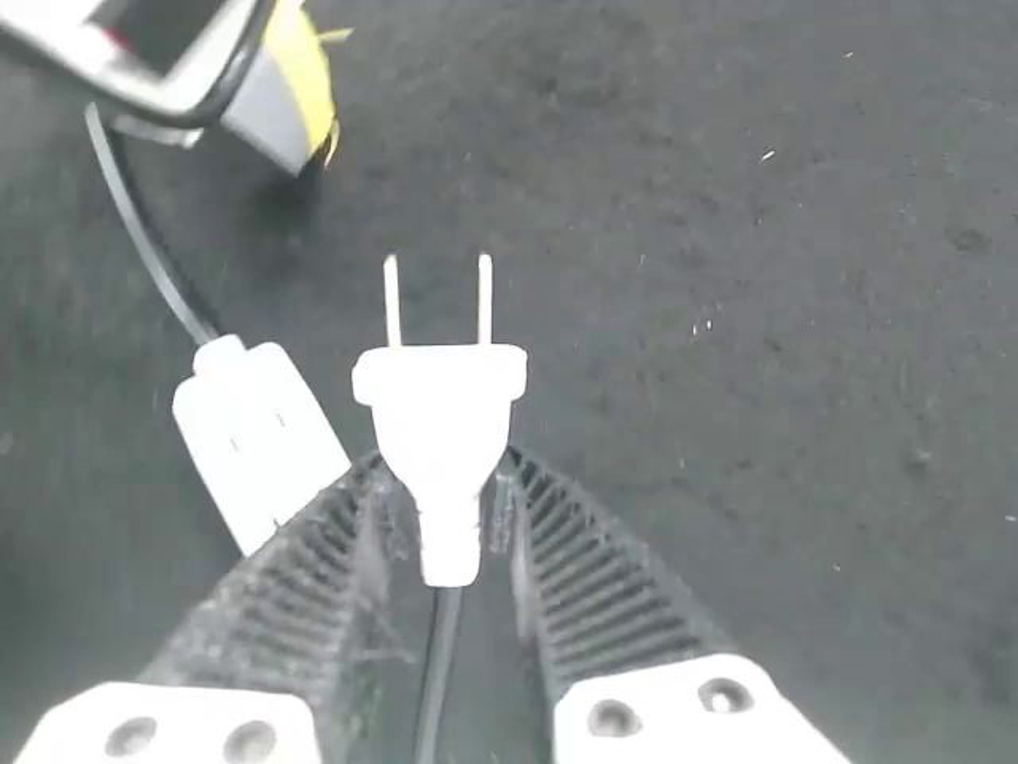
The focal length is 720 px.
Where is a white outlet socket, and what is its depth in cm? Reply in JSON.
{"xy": [255, 438], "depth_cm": 18.4}
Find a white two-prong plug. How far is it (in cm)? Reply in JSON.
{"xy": [438, 414], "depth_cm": 10.6}
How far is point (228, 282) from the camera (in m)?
0.196
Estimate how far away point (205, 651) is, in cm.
8.2
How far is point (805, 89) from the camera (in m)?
0.252
